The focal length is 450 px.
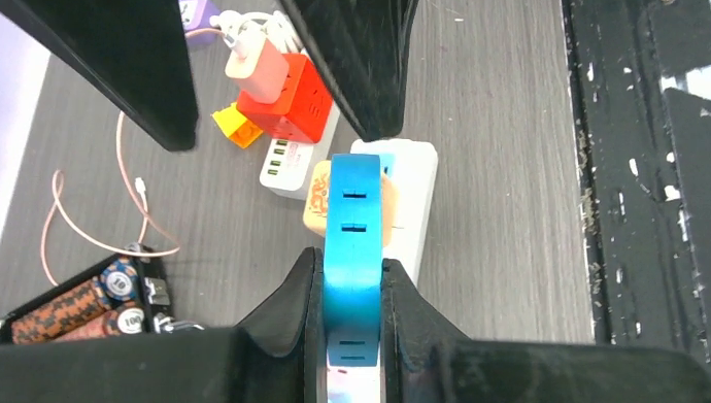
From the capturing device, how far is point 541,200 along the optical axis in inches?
14.65

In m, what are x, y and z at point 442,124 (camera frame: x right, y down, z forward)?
(0.083, -0.074, 0.425)

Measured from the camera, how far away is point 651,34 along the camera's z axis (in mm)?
381

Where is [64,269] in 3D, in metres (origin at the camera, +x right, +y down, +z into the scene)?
(-0.350, 0.082, 0.539)

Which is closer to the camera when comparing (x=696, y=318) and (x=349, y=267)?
(x=349, y=267)

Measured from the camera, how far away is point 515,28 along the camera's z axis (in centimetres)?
42.9

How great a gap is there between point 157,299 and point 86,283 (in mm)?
89

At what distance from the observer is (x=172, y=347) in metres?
0.033

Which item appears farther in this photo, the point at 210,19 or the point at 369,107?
the point at 210,19

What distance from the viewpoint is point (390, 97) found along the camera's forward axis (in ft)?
0.374

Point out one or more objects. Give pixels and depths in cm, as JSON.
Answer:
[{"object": "blue plug", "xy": [354, 225], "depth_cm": 13.1}]

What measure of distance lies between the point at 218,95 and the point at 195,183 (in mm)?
112

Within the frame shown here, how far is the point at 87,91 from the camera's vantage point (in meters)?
0.626

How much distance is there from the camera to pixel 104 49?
0.148 metres

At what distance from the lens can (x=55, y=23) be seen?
136 mm

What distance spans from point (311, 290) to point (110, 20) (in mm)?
115

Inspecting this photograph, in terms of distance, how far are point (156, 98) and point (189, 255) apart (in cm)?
35.0

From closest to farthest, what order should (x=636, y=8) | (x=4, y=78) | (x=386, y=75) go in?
(x=386, y=75), (x=636, y=8), (x=4, y=78)
